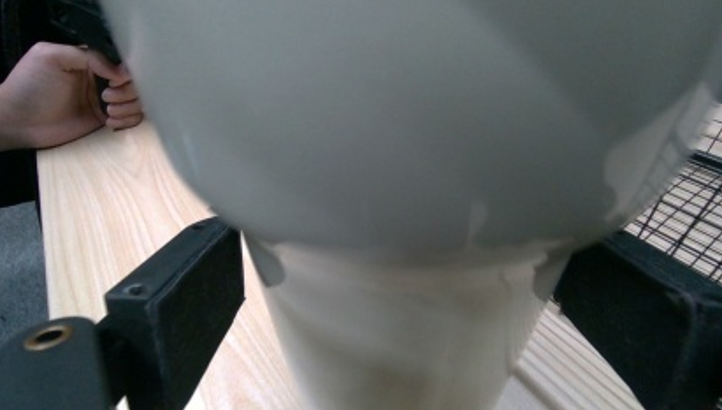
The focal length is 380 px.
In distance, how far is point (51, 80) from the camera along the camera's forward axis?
1.054 ft

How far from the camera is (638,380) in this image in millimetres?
69

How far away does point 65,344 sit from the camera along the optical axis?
57mm

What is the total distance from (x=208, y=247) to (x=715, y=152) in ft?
1.376

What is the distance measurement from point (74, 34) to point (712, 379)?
0.414 metres

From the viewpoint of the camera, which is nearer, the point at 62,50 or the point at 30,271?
the point at 62,50

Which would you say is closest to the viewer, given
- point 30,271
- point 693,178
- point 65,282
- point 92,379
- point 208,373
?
point 92,379

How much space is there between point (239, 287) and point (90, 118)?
1.255 ft

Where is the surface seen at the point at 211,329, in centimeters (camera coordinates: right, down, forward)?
(-3.1, 2.6, 7.8)

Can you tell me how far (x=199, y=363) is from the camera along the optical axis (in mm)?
75

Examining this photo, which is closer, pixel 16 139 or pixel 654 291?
pixel 654 291

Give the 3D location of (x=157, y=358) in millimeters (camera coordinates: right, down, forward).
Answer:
(-34, 25, 63)

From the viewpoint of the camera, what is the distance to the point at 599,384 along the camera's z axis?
175 mm

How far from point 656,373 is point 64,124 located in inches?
17.54

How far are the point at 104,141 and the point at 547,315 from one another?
1.312ft

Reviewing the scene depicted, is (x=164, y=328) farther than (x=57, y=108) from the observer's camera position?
No

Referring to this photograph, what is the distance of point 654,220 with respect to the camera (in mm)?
260

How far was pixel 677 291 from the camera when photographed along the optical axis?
0.202 ft

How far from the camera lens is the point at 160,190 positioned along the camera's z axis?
301 millimetres

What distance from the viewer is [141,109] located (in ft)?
1.275

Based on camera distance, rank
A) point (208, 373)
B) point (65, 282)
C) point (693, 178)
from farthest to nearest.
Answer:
1. point (693, 178)
2. point (65, 282)
3. point (208, 373)

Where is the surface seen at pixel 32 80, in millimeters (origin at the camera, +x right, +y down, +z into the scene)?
(-272, -103, 314)

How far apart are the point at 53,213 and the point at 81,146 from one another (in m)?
0.103
